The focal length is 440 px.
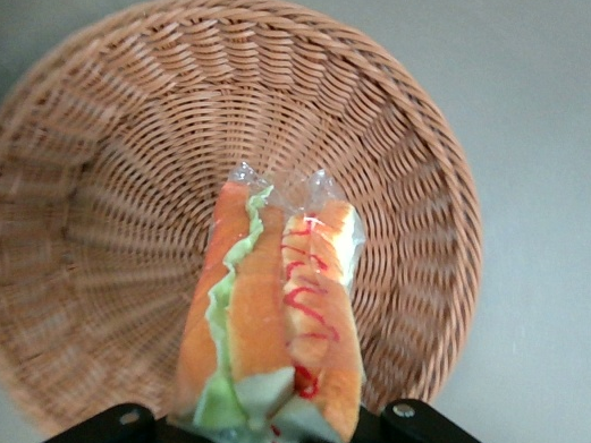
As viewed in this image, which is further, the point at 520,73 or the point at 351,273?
the point at 520,73

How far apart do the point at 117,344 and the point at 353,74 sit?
0.228m

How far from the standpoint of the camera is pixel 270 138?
27.9 centimetres

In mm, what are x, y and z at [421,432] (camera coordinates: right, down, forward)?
(30, 50, 101)

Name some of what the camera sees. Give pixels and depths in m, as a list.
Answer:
- sandwich (276, 314): 0.107 m
- basket (90, 233): 0.284 m

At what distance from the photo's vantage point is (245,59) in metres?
0.261

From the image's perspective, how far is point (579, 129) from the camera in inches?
11.84

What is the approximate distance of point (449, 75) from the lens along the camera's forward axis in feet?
0.964

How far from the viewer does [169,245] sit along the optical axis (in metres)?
0.286

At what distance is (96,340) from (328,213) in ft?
0.713

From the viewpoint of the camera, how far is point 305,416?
90 mm

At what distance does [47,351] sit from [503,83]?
342mm

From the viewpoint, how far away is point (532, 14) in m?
0.291

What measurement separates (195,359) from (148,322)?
0.684 feet

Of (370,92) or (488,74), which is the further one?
(488,74)

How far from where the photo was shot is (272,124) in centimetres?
27.8

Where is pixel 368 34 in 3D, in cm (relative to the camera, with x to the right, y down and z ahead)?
(4.8, -12.3, 28.9)
